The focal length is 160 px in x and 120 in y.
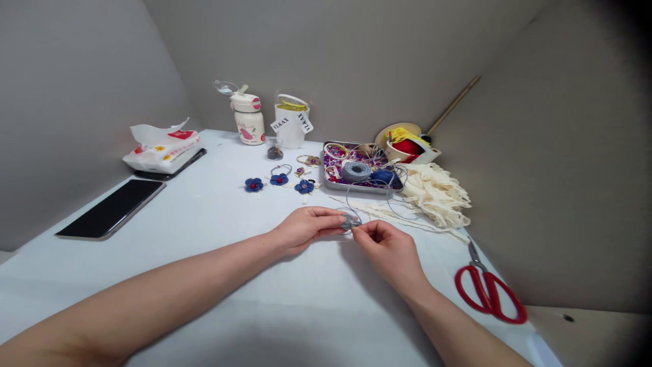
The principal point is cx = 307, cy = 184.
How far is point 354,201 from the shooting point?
38.8cm

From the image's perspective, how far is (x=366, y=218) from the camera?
1.152 feet

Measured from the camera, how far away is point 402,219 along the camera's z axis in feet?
1.172

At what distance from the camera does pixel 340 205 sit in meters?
0.368

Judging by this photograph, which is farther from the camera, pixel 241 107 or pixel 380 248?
pixel 241 107

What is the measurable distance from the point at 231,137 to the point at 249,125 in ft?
0.436

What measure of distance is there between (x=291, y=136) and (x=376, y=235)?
43.7 cm

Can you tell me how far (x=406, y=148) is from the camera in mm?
492

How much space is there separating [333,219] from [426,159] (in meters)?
0.368

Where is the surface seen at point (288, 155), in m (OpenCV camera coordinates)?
(-0.060, -0.124, 0.514)

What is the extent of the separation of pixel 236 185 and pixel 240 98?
0.307 metres

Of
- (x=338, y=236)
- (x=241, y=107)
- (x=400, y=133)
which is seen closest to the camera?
(x=338, y=236)

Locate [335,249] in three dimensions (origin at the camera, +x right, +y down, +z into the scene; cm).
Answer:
(5.2, 16.0, 29.1)

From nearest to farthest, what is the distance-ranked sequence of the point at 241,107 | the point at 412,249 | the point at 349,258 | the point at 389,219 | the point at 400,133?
1. the point at 412,249
2. the point at 349,258
3. the point at 389,219
4. the point at 241,107
5. the point at 400,133

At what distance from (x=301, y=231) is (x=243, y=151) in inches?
15.89

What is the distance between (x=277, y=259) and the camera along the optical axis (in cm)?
23.2

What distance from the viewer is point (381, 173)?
0.391 meters

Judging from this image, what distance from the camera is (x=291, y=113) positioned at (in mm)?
447

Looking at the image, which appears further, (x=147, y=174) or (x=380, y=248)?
(x=147, y=174)

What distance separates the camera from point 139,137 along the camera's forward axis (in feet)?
1.089

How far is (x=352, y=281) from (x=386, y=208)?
0.205m

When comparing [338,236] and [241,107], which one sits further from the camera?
[241,107]

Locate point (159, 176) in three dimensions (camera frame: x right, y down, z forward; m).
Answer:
(-0.351, -0.022, 0.377)
